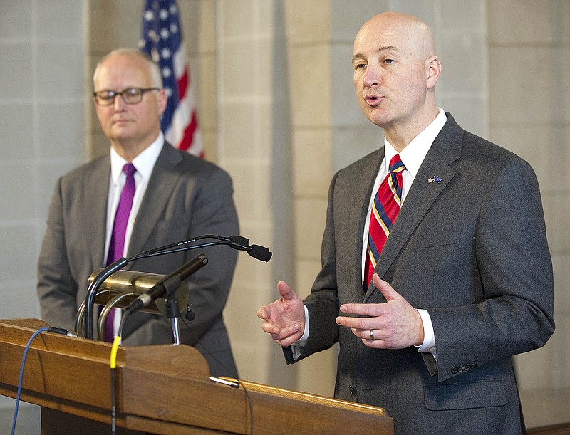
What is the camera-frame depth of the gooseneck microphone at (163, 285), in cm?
506.1
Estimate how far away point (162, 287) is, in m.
5.15
